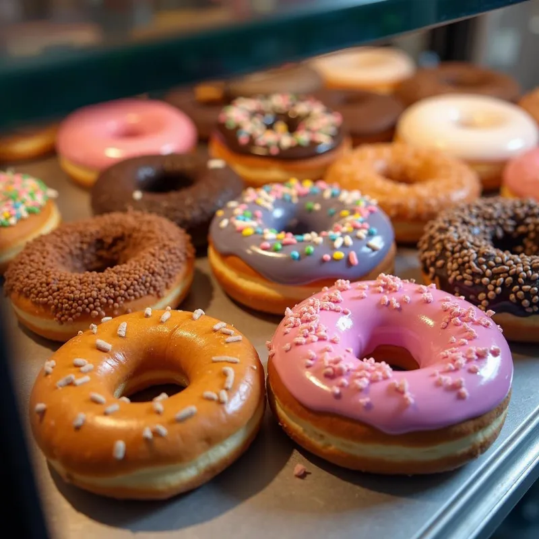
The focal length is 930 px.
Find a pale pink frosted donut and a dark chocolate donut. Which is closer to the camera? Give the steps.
Pale pink frosted donut: pixel (124, 133), depth ~ 62.8 cm
Dark chocolate donut: pixel (168, 189), depth ~ 56.6 cm
Compare the depths: 56.6 < 62.8
Closer: dark chocolate donut
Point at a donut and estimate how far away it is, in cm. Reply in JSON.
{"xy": [381, 393], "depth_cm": 38.6}
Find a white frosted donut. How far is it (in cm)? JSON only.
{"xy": [365, 68], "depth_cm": 72.8}
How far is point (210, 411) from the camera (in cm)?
38.6
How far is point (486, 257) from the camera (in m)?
0.452
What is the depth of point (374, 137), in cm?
63.4
